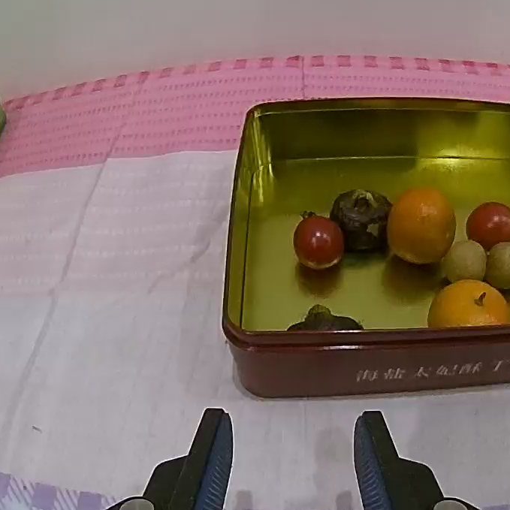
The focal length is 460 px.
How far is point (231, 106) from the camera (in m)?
0.365
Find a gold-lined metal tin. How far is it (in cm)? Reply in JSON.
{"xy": [302, 154], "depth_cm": 30.5}
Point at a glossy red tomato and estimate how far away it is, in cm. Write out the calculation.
Location: (318, 242)
Opposite edges: (318, 215), (318, 269)
Size in pixels = 269 - 215 = 54 px
Real size ≈ 2.8 cm
Depth = focal length · real size / size in pixels = 460 · 2.8 / 54 = 23.9 cm
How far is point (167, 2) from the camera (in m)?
0.368
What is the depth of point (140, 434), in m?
0.201
